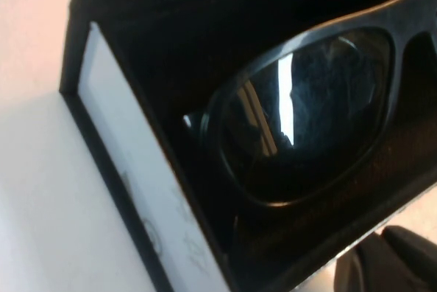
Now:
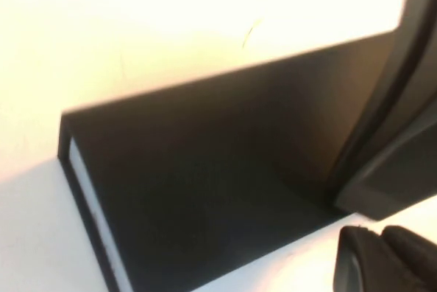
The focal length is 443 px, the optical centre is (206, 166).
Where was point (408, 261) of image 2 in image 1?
on the gripper
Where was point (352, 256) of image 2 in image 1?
on the gripper
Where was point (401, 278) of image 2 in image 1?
on the gripper
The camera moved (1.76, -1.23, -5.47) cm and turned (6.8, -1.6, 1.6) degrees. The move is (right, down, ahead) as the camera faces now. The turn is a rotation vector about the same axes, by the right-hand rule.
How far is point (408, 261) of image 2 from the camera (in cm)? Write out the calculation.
Match in image 1: it moves with the camera, so can't triangulate
Depth by eye: about 9.1 cm
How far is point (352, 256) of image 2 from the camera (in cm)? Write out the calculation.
Match in image 1: it moves with the camera, so can't triangulate
Depth by eye: about 9.3 cm
